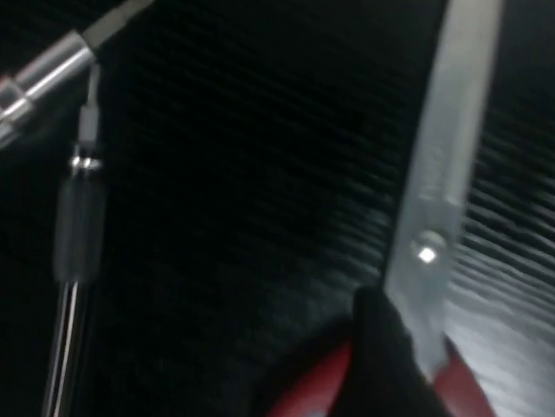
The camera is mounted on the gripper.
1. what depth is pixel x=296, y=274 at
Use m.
0.13
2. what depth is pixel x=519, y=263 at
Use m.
0.14
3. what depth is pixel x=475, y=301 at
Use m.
0.14
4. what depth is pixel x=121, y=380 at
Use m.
0.14
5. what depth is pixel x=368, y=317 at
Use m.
0.10
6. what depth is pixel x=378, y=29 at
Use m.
0.12
